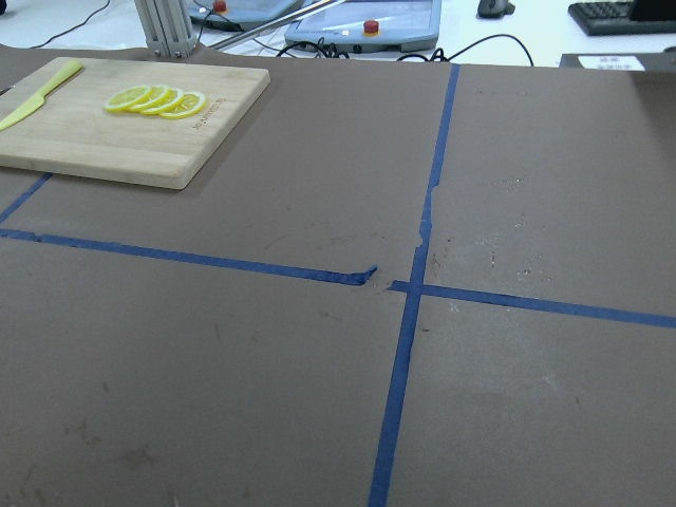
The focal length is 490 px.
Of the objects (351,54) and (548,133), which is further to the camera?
(351,54)

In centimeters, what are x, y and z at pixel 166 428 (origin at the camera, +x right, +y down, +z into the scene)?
(-10.7, 11.0, 30.3)

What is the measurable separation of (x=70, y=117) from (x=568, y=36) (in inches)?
34.63

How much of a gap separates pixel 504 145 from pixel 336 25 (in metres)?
0.603

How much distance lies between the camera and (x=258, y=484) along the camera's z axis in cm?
27.5

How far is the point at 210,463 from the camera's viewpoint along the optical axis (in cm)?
28.5

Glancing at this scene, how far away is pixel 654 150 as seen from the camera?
1.583 feet

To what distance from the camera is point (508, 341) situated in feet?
1.096

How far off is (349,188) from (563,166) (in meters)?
0.209

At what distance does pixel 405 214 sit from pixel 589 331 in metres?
0.175

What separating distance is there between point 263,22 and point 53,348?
87.4 cm

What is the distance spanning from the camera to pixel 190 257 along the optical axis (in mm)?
412

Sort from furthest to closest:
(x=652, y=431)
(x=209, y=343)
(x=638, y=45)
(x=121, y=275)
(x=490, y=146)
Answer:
(x=638, y=45), (x=490, y=146), (x=121, y=275), (x=209, y=343), (x=652, y=431)

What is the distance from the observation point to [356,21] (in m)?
0.977

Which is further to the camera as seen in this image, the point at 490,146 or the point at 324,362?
the point at 490,146

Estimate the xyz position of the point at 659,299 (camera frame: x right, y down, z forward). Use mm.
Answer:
(231, 34, 352)

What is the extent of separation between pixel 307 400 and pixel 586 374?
179 mm

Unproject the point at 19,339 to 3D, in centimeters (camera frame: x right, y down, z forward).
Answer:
(-23.6, 6.5, 35.9)

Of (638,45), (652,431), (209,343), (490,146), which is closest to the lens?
(652,431)

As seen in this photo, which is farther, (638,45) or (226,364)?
(638,45)

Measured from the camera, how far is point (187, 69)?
0.641 m

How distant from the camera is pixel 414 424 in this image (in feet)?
0.971

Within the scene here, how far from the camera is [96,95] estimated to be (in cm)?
60.4
